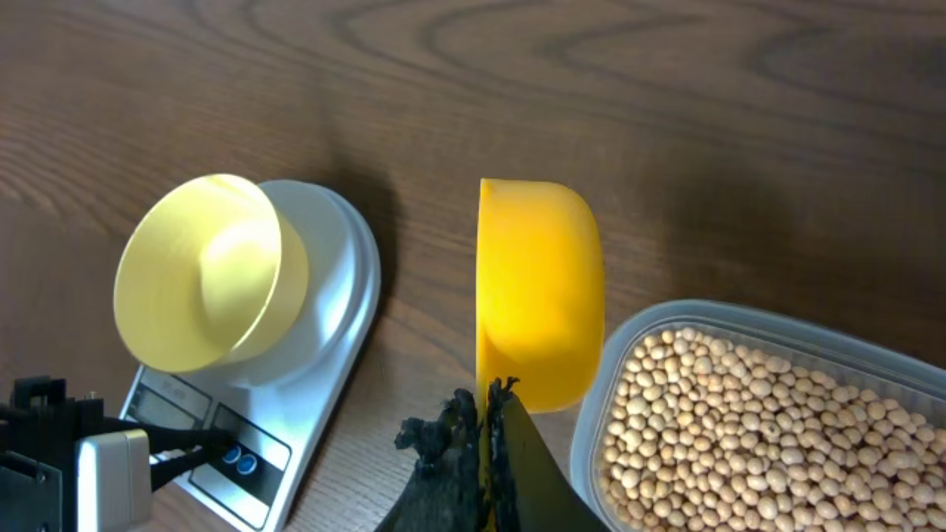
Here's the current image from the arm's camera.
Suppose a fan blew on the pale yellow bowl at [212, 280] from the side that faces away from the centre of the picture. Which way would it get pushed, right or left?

right

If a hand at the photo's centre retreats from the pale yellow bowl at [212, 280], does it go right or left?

right

